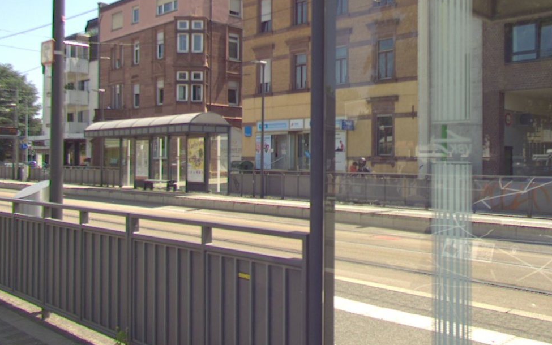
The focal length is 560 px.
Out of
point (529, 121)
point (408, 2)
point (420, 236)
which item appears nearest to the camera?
point (408, 2)

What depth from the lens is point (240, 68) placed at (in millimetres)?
43397

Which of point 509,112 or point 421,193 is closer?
point 421,193

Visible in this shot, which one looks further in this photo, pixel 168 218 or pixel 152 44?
pixel 152 44

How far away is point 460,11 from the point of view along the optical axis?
2.05 meters

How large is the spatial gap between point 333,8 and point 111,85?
160 feet

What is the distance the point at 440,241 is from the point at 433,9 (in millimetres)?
10016

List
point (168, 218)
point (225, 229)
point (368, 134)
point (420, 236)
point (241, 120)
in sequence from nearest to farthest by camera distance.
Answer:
point (420, 236) → point (225, 229) → point (168, 218) → point (368, 134) → point (241, 120)

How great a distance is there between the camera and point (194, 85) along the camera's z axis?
40348 mm

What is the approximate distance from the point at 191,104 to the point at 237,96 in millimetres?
4443

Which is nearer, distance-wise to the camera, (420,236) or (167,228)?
(420,236)

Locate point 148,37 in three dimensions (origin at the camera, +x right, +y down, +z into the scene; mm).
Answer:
(-9752, -10198, 44222)

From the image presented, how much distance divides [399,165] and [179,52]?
20109 mm

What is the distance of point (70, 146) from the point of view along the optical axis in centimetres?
5657

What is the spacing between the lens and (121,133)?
23.6 m

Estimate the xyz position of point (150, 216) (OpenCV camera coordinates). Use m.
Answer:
(-3.55, 1.22, 16.72)

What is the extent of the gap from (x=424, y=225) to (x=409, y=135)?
1496 cm

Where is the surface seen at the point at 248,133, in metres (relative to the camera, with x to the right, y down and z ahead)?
(-1.66, -2.38, 35.50)

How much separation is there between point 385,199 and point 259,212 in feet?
12.0

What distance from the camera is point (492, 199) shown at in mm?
13547

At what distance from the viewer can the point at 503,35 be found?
23.0 m

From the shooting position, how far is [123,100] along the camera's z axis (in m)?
47.5

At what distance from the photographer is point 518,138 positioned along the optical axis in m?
25.1
